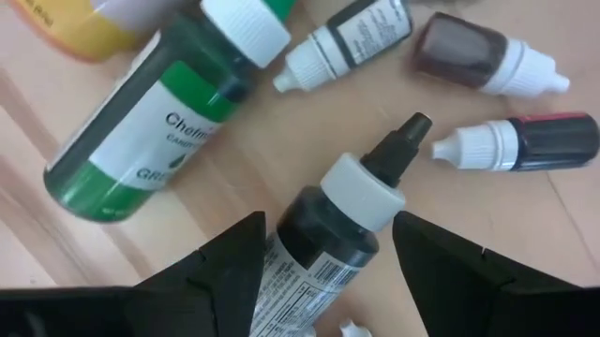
Measured across, the black nozzle @ x=386, y=162 comes to 1.1cm.
A ruler laid along the black nozzle @ x=386, y=162 would read about 2.7cm.
The camera is separated from the larger green-labelled bottle by 9.0cm.
